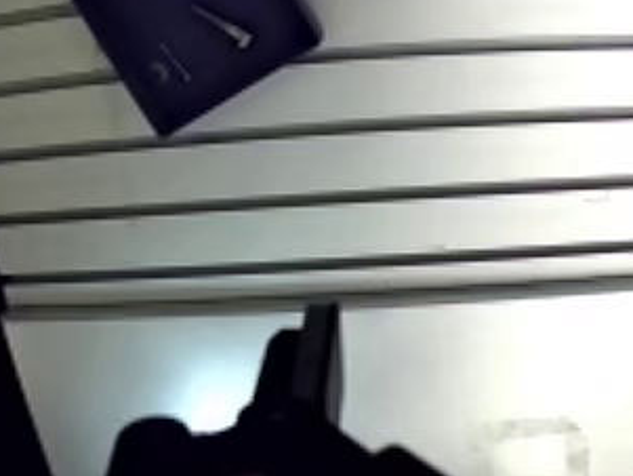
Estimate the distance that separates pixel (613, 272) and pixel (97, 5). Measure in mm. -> That's roughly 411mm.
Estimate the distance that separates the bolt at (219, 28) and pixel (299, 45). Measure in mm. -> That's roughly 55mm.
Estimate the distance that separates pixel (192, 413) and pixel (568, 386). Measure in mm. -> That's roughly 296mm.
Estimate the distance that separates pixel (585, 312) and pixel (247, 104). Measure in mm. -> That's roughly 284mm.
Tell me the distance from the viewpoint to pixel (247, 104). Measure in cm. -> Pixel (247, 104) sits about 54.1cm away.
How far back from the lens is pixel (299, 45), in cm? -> Estimated at 50.8cm.
